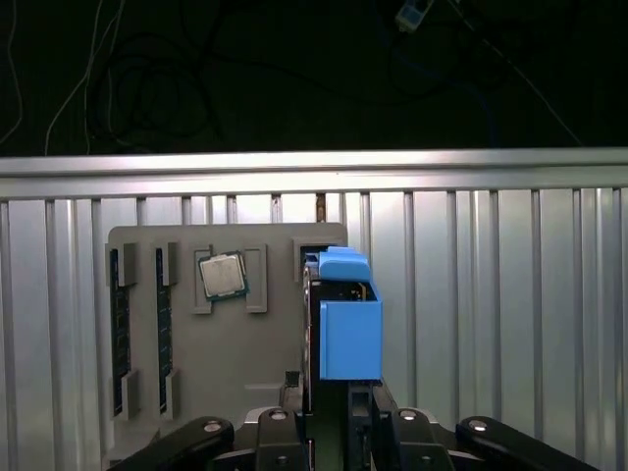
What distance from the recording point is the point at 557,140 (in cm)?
119.6

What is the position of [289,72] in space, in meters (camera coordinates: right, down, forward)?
(-0.073, -0.508, 1.165)

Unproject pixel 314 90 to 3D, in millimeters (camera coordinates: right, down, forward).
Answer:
(1, -453, 1169)

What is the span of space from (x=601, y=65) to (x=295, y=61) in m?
0.96

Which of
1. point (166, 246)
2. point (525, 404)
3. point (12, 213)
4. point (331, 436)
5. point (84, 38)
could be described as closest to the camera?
point (331, 436)

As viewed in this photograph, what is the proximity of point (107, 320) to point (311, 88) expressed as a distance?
3.269 ft

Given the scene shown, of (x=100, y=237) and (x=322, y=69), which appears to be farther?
(x=322, y=69)

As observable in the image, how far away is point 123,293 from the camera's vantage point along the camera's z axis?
32.4cm

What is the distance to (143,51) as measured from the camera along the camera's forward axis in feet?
3.78

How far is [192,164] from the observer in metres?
0.34

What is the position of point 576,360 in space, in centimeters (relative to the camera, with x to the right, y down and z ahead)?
(24.7, 11.3, 36.2)

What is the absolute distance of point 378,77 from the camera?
1175mm

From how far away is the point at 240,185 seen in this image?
346 millimetres

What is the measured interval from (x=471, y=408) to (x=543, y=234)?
0.18 metres

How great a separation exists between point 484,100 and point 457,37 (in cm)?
21.0

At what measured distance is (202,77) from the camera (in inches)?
45.58

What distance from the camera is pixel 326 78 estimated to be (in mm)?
1169

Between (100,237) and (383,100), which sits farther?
(383,100)

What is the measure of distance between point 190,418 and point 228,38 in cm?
112.9

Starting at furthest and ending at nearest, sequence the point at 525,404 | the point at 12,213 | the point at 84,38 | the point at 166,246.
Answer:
the point at 84,38 > the point at 525,404 > the point at 12,213 > the point at 166,246

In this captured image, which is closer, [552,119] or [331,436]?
[331,436]

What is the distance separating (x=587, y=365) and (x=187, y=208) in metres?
0.40

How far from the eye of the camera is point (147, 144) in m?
1.16
